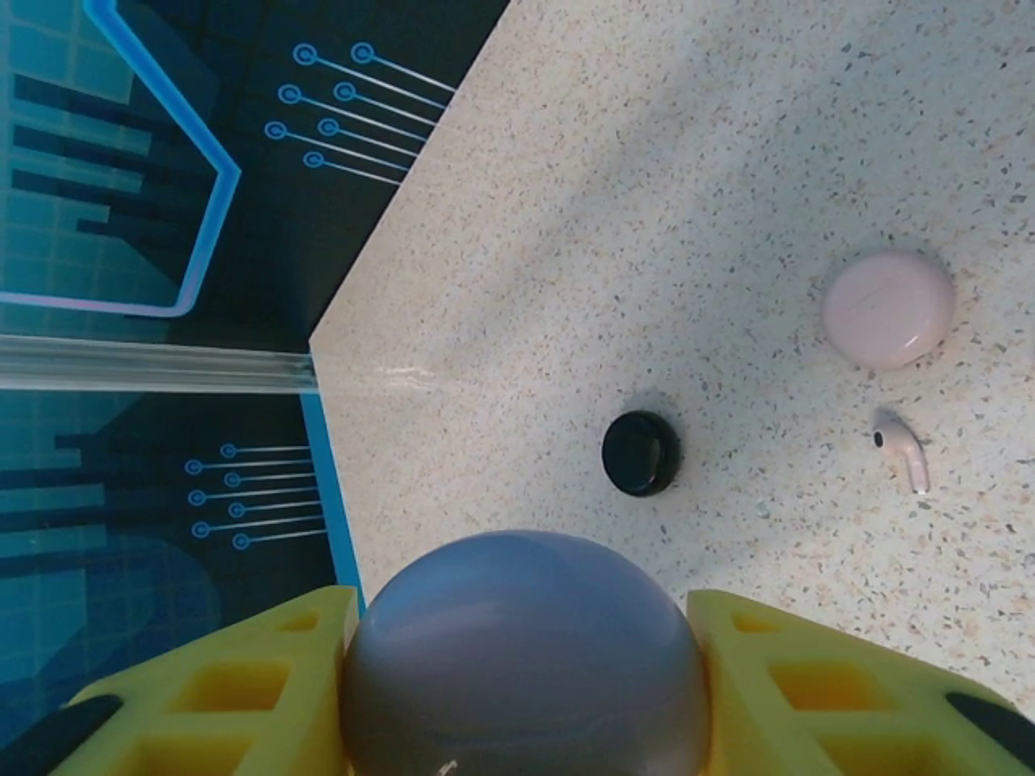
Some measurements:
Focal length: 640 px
<question>I'm about to grab the black round case at (642, 451). How wide is it in centimetres? Answer in JSON.</question>
<answer>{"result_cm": 4.6}</answer>
<question>Of the pale pink earbud at (904, 455) and the black round case at (642, 451), which one is farther from the camera? Answer in JSON.</question>
<answer>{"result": "black round case"}</answer>
<question>Compare the depth of the round lilac charging case at (526, 655) and the pale pink round case at (888, 309); which is closer to the camera? Answer in JSON.</question>
<answer>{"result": "round lilac charging case"}</answer>
